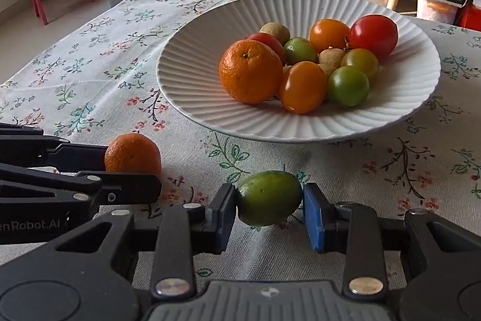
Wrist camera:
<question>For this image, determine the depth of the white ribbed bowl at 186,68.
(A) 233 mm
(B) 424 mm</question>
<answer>A</answer>
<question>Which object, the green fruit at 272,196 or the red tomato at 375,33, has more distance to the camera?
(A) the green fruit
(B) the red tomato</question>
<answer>B</answer>
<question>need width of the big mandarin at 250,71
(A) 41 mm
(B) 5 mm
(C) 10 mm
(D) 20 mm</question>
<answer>A</answer>
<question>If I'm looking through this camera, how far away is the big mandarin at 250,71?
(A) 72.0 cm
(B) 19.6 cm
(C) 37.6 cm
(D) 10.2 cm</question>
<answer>B</answer>
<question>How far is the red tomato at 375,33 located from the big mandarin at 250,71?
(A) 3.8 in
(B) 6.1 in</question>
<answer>A</answer>
